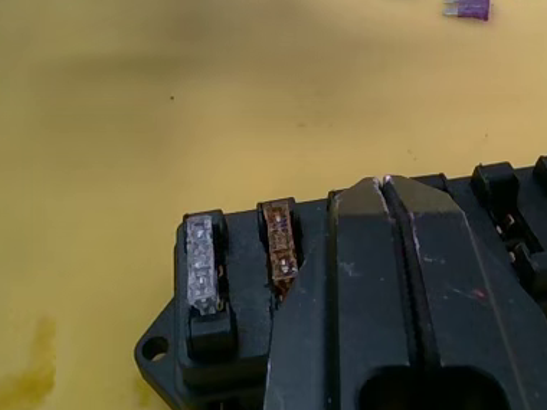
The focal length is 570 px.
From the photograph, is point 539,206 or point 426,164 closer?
point 539,206

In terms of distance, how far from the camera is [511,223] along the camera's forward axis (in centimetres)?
12.1

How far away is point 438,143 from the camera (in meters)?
0.165

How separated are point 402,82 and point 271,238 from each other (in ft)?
0.308

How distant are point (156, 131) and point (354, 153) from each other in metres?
0.062

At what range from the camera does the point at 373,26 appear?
21.2 cm

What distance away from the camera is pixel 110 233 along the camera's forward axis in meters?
0.152

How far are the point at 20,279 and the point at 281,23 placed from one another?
0.131m

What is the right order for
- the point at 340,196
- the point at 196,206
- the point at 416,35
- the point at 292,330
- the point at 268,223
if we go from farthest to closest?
the point at 416,35
the point at 196,206
the point at 268,223
the point at 340,196
the point at 292,330

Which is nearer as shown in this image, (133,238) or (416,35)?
(133,238)

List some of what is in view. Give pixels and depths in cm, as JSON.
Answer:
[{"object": "orange fuse", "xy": [282, 243], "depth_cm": 11.7}, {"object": "grey fuse", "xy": [200, 259], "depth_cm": 11.4}]

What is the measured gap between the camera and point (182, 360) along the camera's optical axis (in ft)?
0.345

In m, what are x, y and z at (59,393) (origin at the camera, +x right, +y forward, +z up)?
(-0.044, 0.126, -0.038)

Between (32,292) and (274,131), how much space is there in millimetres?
78

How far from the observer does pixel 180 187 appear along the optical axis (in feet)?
0.529

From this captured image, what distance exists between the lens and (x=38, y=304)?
14.0cm

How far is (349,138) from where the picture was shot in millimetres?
170

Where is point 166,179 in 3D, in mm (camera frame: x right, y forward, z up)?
(-30, 164, 8)
